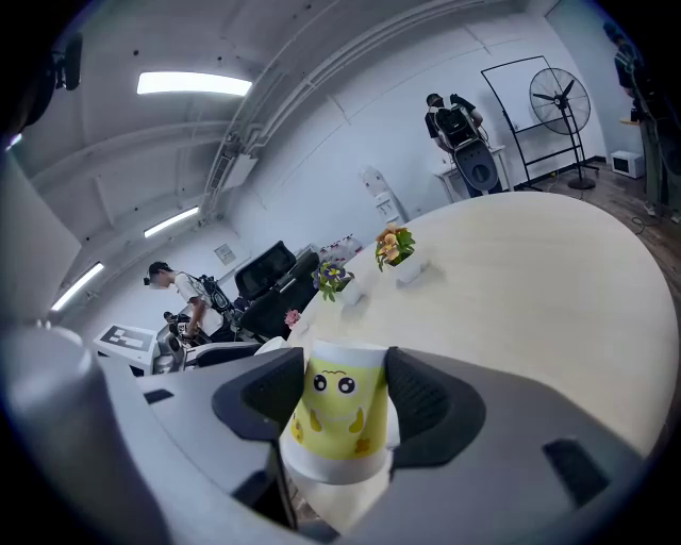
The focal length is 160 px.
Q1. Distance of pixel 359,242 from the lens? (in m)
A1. 2.946 m

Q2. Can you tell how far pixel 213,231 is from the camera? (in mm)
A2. 3764 mm

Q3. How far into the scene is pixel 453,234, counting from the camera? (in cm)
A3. 43.8 cm

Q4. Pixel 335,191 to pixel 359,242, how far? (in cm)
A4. 101.1 cm

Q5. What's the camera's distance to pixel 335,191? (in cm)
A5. 265.7 cm

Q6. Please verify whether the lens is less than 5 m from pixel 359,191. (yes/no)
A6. yes

